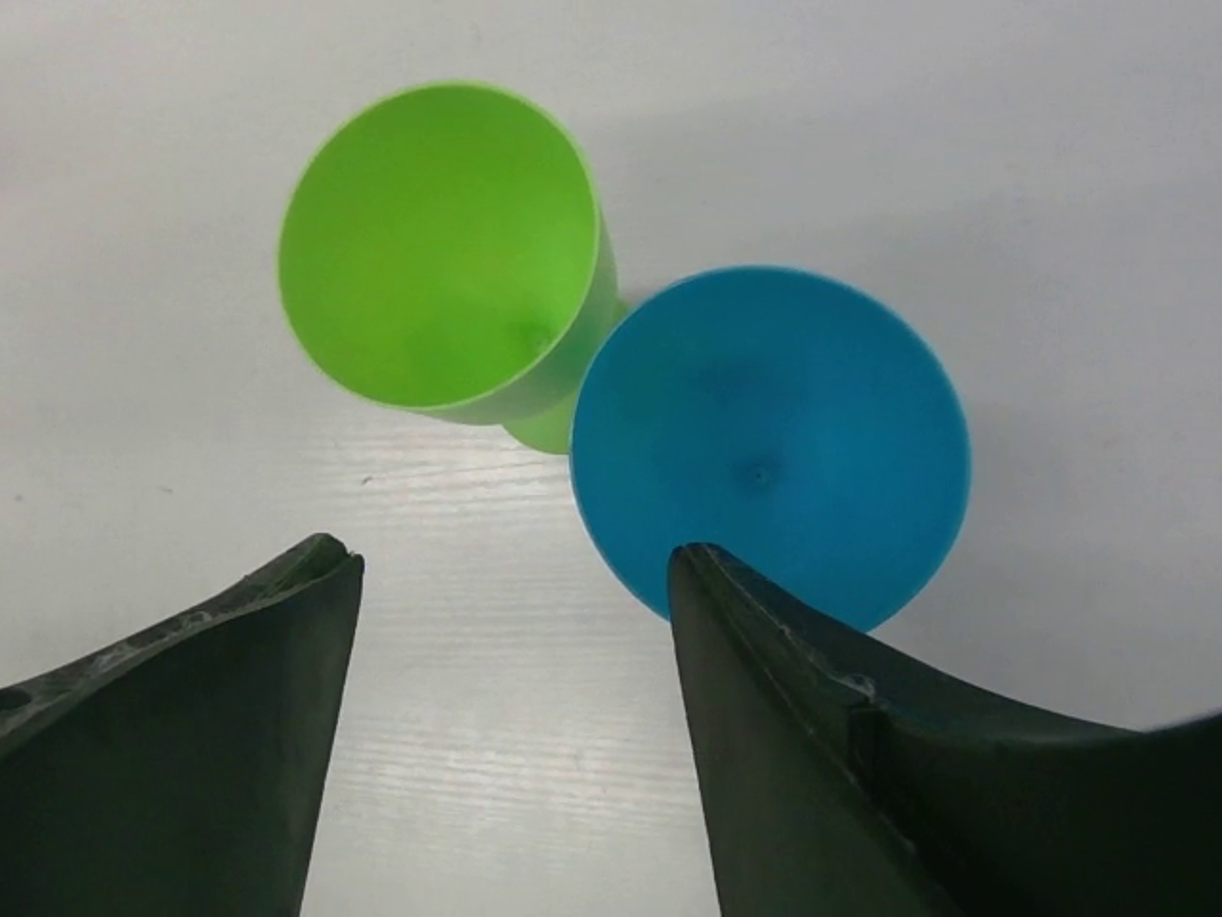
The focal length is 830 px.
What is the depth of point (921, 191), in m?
0.326
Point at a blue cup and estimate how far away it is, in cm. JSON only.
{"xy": [770, 438], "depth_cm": 26.9}
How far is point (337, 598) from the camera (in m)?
0.135
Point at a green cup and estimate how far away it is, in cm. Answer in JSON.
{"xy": [455, 310], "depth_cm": 26.6}
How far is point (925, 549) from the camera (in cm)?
17.2
